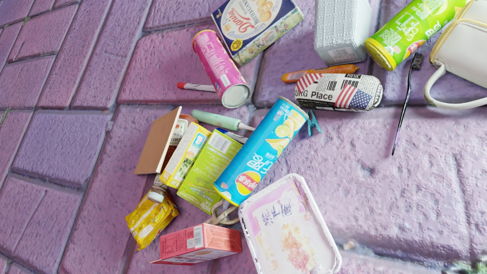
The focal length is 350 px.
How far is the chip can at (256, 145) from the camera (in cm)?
65.1
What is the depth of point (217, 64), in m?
0.78
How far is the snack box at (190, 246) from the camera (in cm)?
64.3
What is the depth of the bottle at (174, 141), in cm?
77.7
